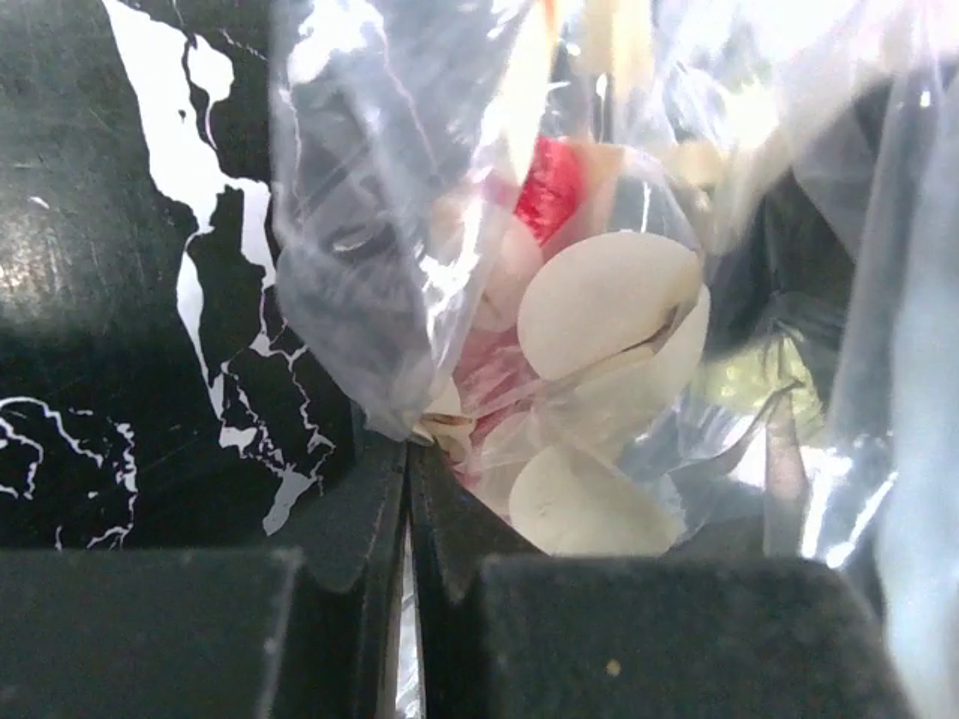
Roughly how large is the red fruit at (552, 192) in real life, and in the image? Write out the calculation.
Actual size ≈ 1.7 cm
Opposite edges: (537, 241), (567, 146)
Apparent size = √((567 - 537)² + (241 - 146)²) = 100 px
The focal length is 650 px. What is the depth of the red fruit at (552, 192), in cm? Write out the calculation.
Depth = focal length × actual size / apparent size = 650 × 1.7 / 100 = 11.1 cm
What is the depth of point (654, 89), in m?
0.114
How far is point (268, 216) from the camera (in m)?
0.108
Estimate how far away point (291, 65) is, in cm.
10.3
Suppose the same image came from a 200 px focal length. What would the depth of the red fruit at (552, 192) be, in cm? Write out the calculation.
Depth = focal length × actual size / apparent size = 200 × 1.7 / 100 = 3.4 cm
